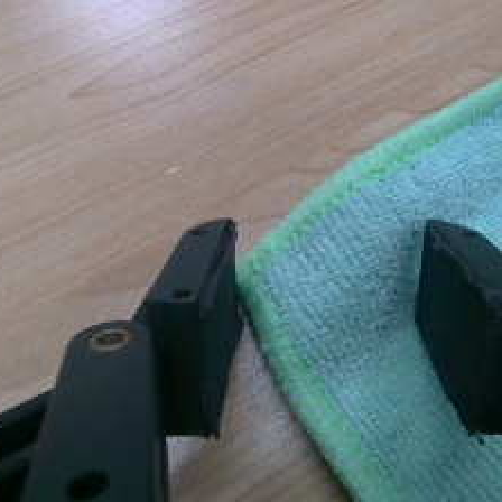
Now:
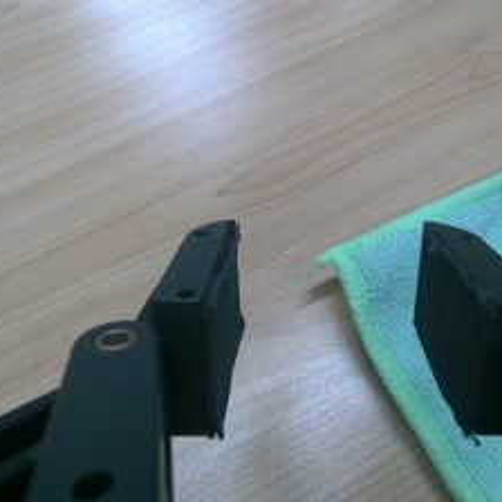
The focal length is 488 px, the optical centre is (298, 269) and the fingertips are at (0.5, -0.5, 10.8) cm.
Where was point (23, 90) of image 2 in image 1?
out of view
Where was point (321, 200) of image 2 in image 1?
[217, 102]
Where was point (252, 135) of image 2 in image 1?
[127, 18]
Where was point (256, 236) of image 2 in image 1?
[126, 151]
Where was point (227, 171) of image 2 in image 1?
[88, 65]
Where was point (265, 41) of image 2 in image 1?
out of view
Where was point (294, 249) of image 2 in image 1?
[177, 168]
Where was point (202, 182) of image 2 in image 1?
[53, 79]
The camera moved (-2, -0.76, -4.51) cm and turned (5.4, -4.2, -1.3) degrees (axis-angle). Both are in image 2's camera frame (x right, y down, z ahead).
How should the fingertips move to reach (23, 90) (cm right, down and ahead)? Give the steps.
Same point in image 1: out of view, so can't triangulate
Estimated depth ≈ 22.0 cm
Right of the camera = (x - centre x) · depth / focal length = (23 - 298) · 22.0 / 488 = -12.4 cm
Down from the camera = (y - centre y) · depth / focal length = (90 - 269) · 22.0 / 488 = -8.1 cm
Offset = (right, down, depth) - fingertips = (-12.4, -8.1, 22.0) - (0.5, -0.5, 10.8) = (-12.9, -7.6, 11.2) cm
Would the fingertips close on that exact spot? no
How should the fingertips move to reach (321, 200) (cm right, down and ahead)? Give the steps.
Same point in image 1: (217, 102)
Lens distortion: small
With the camera's turn undone = (217, 102) rotated by (-5.4, 4.2, 1.3) degrees = (258, 152)
Disparity in x = 258 - 321 = -63 px
Pixels from centre = 258 - 298 = -40 px
Depth = (focal length · move right - pixels from centre · move ahead) / disparity = (488 · (-2) - (-40) · (-4.51)) / (-63) = (-976 - 180.4) / (-63) = -1156.4 / (-63) = 18.4 cm
Right of the camera = (x - centre x) · depth / focal length = (321 - 298) · 18.4 / 488 = 0.9 cm
Down from the camera = (y - centre y) · depth / focal length = (200 - 269) · 18.4 / 488 = -2.6 cm
Offset = (right, down, depth) - fingertips = (0.9, -2.6, 18.4) - (0.5, -0.5, 10.8) = (0.4, -2.1, 7.6) cm
Would the fingertips close on that exact spot? no
